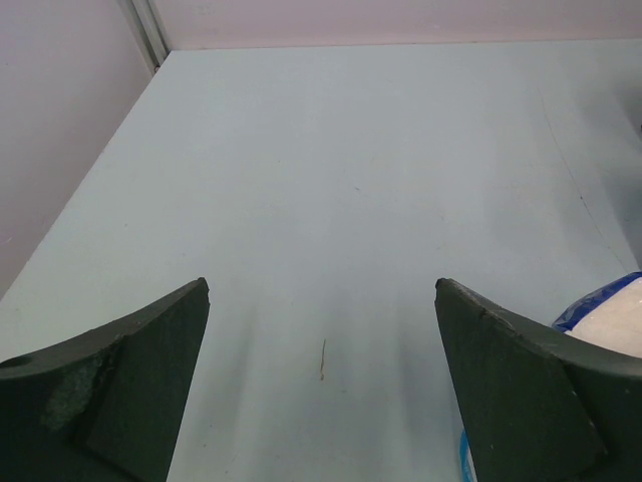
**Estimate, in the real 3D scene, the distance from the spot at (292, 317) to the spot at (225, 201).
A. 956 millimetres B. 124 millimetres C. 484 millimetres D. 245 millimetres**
B

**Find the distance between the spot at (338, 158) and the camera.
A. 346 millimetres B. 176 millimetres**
A

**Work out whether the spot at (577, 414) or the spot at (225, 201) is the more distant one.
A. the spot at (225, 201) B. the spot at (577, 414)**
A

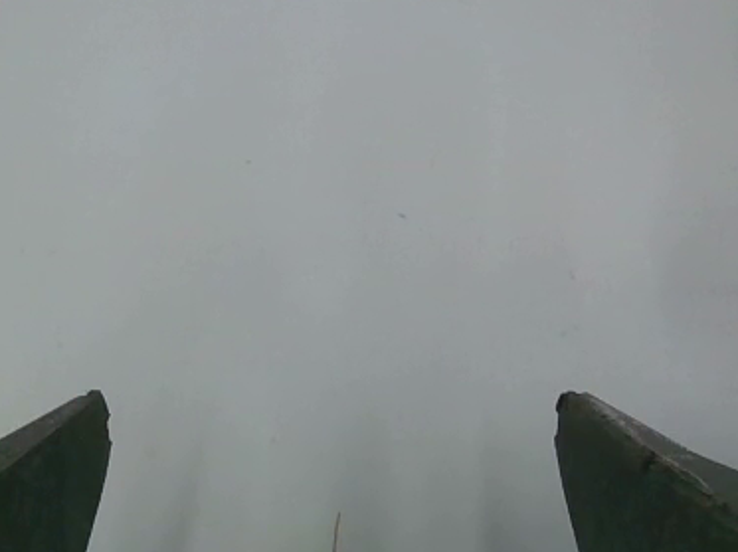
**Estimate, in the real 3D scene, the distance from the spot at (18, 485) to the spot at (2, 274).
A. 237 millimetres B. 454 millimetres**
A

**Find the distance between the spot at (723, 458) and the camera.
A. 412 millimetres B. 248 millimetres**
B

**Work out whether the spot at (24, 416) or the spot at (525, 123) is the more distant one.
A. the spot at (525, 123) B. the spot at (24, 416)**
A

